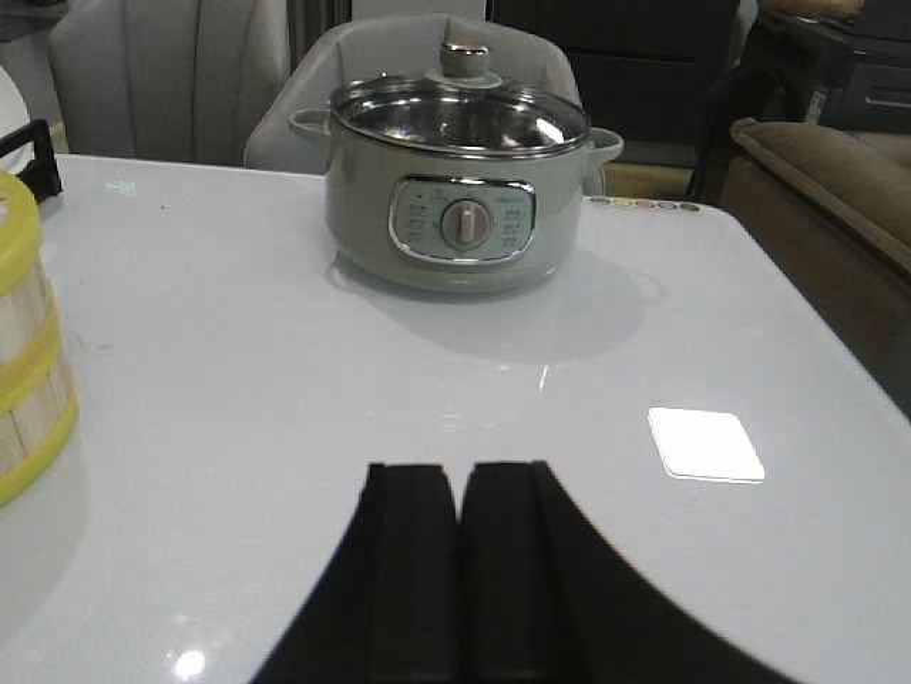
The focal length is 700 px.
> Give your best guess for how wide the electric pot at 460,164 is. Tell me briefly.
The electric pot at 460,164 has a width of 25.3 centimeters.
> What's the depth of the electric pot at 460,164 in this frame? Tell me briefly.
The camera is separated from the electric pot at 460,164 by 55.2 centimeters.
